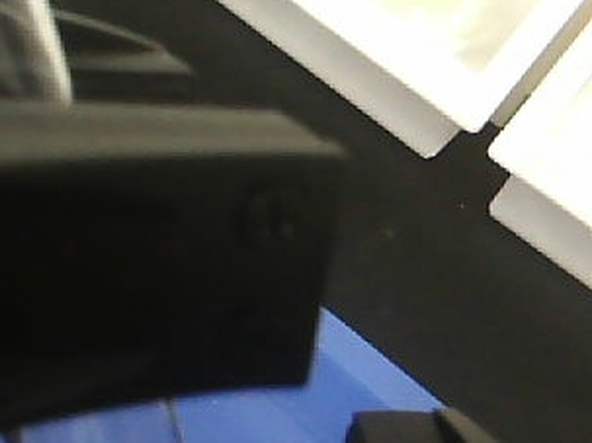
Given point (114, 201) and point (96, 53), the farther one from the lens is point (96, 53).
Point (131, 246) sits 0.069 meters from the camera.
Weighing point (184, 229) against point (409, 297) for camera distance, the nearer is point (184, 229).
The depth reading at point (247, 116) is 0.077 meters.
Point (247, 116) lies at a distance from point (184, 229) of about 0.012 meters.
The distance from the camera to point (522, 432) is 0.388 meters.
